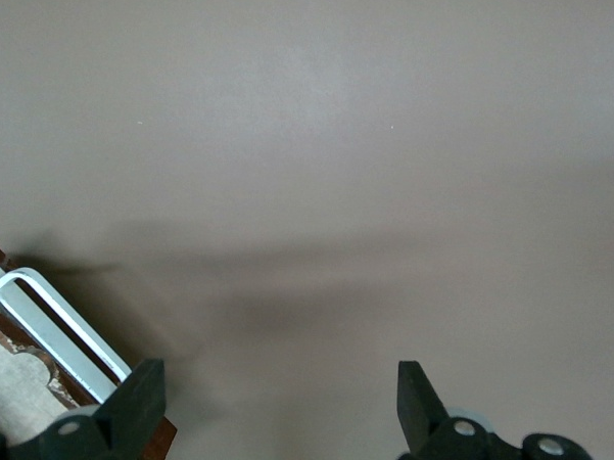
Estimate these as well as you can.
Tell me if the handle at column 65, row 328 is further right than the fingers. nope
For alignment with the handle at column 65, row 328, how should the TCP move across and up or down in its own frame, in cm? 23.3 cm left / 9.7 cm down
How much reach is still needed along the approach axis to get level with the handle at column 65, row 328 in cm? around 22.7 cm
